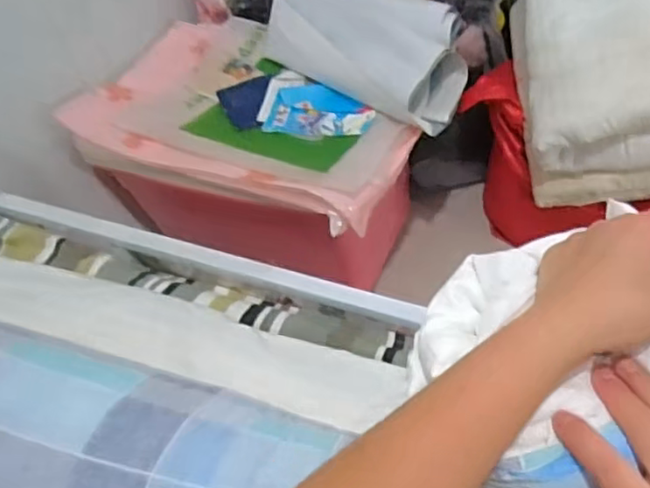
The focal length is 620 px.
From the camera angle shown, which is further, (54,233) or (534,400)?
(54,233)

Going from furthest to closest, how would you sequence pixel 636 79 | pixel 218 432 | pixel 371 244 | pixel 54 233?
pixel 371 244 → pixel 54 233 → pixel 636 79 → pixel 218 432

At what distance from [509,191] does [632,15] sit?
0.45 m

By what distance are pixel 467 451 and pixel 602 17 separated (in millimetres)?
882

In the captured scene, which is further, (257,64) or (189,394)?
(257,64)

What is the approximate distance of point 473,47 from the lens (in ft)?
4.22

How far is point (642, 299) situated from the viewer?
0.32 meters

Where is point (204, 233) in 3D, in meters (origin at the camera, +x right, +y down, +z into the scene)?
(-0.230, -0.015, 1.339)

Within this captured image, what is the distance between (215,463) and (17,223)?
0.62 m

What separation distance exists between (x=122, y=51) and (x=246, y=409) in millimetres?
955

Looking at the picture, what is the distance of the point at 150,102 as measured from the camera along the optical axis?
49.76 inches

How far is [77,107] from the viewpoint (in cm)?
122.7

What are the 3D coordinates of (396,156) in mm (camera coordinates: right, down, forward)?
(125, -144, 1063)

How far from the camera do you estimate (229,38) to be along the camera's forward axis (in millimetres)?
1390

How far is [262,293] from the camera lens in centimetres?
88.5

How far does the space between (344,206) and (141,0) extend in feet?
2.15

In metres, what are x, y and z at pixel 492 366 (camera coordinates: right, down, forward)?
(0.086, 0.063, 0.305)

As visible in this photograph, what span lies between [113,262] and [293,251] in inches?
16.94

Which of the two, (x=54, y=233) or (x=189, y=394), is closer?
(x=189, y=394)

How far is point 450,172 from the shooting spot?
1444 mm

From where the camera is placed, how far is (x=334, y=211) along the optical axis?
1.01 meters

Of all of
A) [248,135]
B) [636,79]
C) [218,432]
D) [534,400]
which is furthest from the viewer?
[248,135]

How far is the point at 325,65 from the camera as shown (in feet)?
3.99
